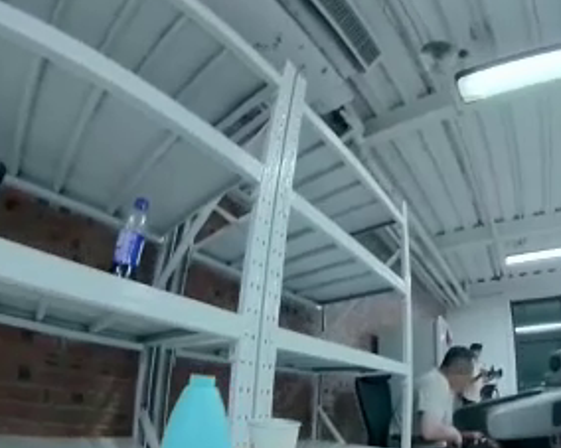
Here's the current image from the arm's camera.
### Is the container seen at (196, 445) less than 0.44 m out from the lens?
yes

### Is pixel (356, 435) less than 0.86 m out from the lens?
no

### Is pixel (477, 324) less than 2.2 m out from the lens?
no

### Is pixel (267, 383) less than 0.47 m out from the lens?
no

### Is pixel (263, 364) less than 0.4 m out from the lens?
no

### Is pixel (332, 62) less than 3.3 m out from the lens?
yes

